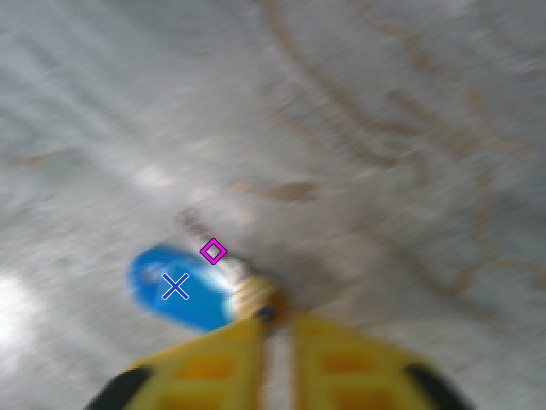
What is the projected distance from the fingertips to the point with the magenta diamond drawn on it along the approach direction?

1.3 cm

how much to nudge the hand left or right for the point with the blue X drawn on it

3.1 cm to the left

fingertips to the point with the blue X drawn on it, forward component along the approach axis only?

1.3 cm

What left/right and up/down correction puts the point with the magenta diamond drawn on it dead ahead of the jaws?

1.9 cm to the left, 1.8 cm up

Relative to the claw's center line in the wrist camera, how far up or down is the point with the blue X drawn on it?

0.6 cm up

